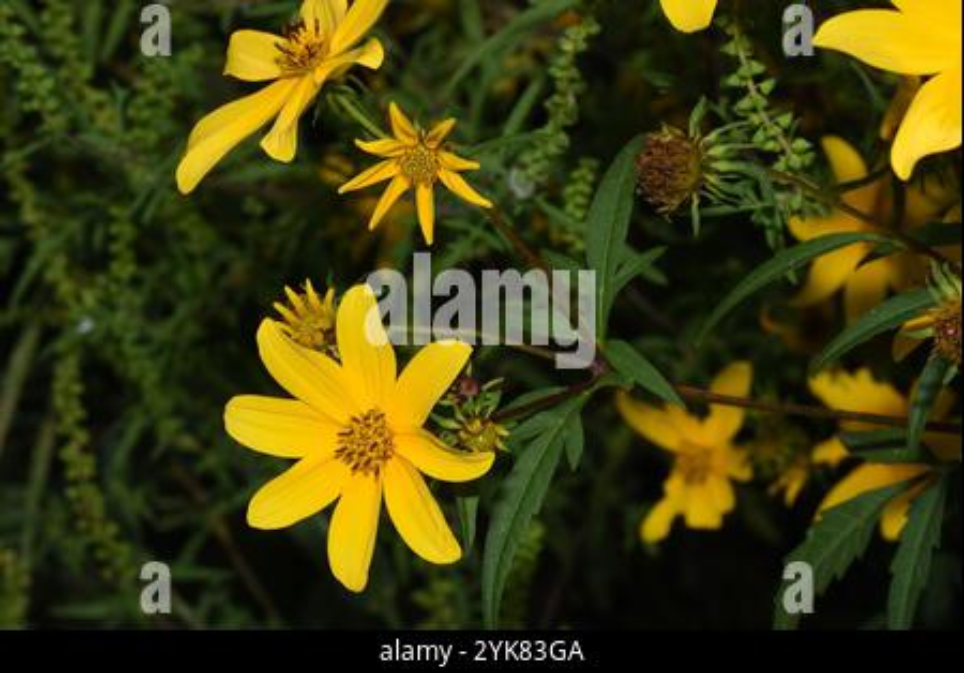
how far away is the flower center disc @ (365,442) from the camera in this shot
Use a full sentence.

The distance between the lens and the flower center disc @ (365,442) is 418 mm.

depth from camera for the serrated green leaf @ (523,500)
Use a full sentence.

The serrated green leaf @ (523,500) appears at a camera distance of 414 mm.

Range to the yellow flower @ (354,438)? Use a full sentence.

From where the picture was taken, the yellow flower @ (354,438) is about 421 mm away.

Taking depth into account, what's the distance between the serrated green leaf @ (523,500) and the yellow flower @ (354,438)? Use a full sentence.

The serrated green leaf @ (523,500) and the yellow flower @ (354,438) are 31 mm apart.

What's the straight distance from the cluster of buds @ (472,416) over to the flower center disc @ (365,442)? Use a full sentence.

Measured point to point, the cluster of buds @ (472,416) and the flower center disc @ (365,442) are 21 mm apart.

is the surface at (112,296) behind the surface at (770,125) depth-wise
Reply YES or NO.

YES

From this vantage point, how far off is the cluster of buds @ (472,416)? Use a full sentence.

The range from the camera to the cluster of buds @ (472,416) is 408 mm.

